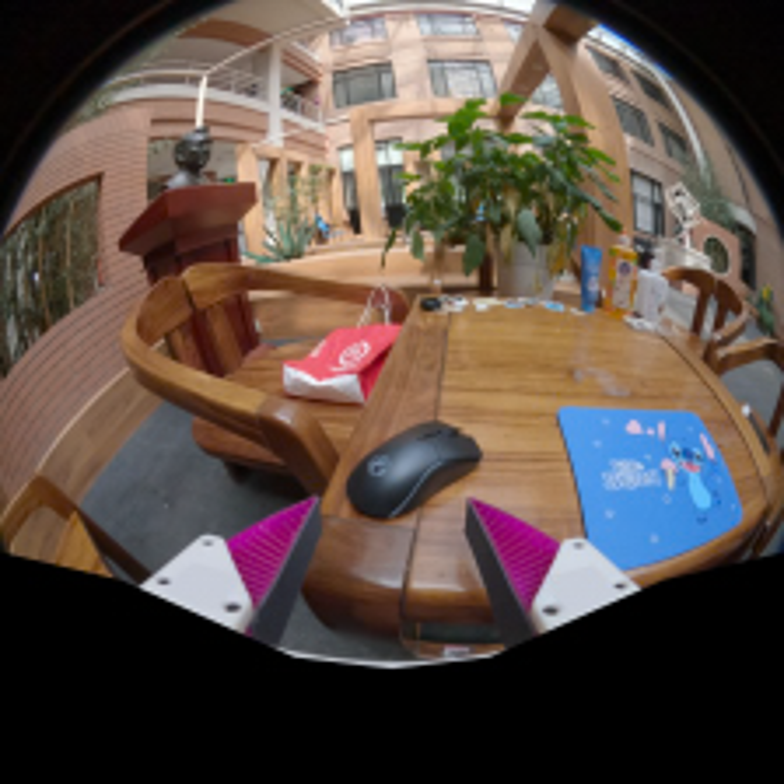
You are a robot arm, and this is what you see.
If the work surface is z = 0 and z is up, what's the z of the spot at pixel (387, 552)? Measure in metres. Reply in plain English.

It's 0.000 meters up.

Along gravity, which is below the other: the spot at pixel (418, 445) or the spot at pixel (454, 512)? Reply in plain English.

It's the spot at pixel (454, 512).

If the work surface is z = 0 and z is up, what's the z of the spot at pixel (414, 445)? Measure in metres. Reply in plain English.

It's 0.034 meters up.

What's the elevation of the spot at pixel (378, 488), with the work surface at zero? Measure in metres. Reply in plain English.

Its height is 0.022 meters.

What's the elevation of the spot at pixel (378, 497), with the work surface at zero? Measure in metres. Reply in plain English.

It's 0.018 meters up.

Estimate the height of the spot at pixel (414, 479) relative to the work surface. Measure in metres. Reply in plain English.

Its height is 0.025 meters.

